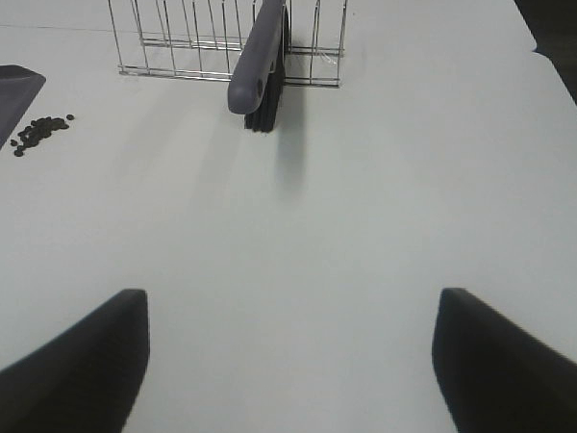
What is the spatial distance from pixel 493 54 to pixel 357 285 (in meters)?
0.465

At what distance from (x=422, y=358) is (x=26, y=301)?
0.334m

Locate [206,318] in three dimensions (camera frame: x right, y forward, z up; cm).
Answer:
(-6.9, 40.9, -8.6)

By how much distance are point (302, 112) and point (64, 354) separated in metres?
0.545

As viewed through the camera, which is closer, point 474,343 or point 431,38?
point 474,343

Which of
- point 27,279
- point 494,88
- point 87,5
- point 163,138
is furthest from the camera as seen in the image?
point 87,5

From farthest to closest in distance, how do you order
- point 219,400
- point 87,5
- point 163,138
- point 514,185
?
point 87,5 > point 163,138 > point 514,185 > point 219,400

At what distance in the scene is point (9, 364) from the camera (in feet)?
1.257

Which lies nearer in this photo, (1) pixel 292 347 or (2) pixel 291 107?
(1) pixel 292 347

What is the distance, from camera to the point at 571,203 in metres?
0.499

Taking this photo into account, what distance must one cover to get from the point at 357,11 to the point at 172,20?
0.987 ft

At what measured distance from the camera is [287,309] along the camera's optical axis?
16.36 inches

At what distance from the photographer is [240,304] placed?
419mm

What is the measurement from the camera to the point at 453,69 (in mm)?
670

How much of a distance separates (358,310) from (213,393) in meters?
0.135

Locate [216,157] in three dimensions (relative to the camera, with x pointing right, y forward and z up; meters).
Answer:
(-0.082, 0.546, 0.068)

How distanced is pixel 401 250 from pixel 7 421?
16.45 inches

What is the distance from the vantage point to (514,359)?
0.087 m

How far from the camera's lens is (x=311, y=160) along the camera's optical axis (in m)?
0.543

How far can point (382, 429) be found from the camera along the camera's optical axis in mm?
351

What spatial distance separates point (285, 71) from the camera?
66.5cm

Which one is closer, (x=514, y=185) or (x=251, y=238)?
(x=251, y=238)

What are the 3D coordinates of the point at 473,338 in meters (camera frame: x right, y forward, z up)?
(0.038, 0.101, -0.025)
